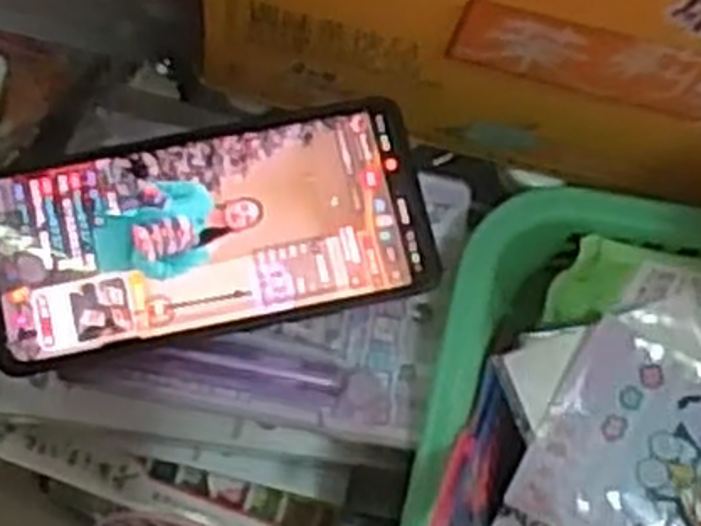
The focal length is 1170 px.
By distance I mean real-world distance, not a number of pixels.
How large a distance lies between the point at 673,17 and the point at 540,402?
0.159 m

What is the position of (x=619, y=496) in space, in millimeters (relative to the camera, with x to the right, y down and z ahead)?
(95, 83, 435)

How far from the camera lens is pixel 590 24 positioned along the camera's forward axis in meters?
0.365

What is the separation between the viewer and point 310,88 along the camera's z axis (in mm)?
450

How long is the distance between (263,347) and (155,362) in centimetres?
4.1

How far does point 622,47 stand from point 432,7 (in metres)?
0.060

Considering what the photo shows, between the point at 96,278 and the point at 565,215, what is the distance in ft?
0.565

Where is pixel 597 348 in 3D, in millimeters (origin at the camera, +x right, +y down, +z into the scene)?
(90, 31, 447)

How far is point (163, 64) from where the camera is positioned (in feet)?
1.754

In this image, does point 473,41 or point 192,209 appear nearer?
point 473,41

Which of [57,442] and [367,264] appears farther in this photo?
[57,442]

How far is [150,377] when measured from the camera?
0.423 metres

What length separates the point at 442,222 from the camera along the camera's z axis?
460mm

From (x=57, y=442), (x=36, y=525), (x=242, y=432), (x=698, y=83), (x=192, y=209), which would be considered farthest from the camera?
(x=36, y=525)

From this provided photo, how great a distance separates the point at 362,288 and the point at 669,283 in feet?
0.378

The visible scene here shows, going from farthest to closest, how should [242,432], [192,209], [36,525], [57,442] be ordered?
[36,525] > [57,442] > [242,432] > [192,209]

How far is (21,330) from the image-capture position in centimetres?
40.0

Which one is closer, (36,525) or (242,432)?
(242,432)

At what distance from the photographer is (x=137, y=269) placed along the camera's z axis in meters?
0.414

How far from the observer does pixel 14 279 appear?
0.404 m

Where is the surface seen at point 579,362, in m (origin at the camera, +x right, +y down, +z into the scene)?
(0.084, 0.037, 0.448)

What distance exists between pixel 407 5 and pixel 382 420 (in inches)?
6.03

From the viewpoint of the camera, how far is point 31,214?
1.349 ft
